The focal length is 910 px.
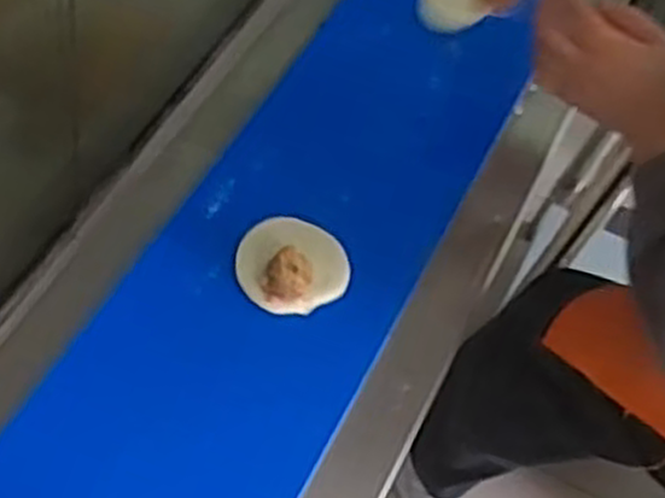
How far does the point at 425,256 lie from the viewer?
773mm

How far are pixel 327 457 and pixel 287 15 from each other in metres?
0.500

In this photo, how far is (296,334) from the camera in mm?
705

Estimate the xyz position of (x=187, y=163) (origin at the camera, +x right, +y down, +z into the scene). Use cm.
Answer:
(-13.8, -7.8, 85.0)

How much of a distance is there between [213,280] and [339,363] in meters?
0.122

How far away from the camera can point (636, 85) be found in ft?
2.495

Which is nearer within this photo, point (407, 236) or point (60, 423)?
point (60, 423)

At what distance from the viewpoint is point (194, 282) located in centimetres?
71.5

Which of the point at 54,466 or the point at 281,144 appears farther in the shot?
the point at 281,144

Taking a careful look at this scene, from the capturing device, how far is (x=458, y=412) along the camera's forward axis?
1.236m

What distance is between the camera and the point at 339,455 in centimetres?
64.9

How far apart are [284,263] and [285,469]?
6.27 inches

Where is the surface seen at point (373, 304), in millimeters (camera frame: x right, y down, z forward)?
(29, 46, 733)

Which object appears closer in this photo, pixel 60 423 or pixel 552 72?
pixel 60 423

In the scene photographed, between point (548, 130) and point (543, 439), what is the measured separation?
48.6cm

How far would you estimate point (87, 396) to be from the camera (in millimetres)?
625

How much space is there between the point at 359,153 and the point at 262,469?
0.323m

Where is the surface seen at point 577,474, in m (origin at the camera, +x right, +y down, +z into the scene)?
(0.420, 0.400, 1.624)

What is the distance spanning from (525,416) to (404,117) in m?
0.526

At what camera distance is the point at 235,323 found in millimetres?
702

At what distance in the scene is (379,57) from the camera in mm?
908
